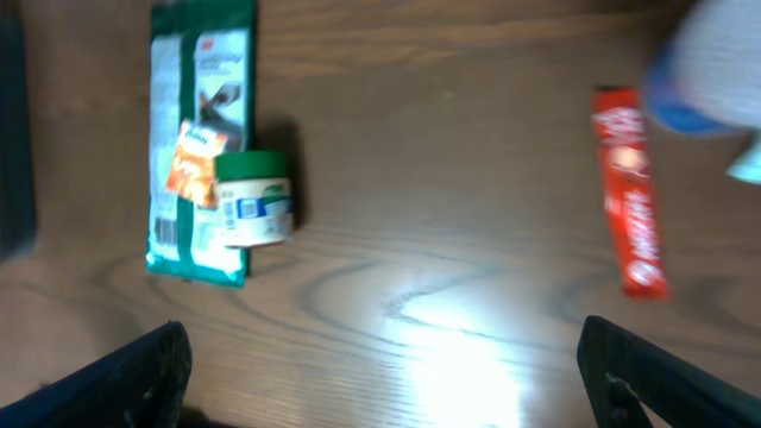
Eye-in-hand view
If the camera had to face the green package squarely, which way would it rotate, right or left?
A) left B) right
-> A) left
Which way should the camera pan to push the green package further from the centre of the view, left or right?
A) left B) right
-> B) right
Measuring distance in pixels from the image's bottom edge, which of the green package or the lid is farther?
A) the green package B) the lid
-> A) the green package
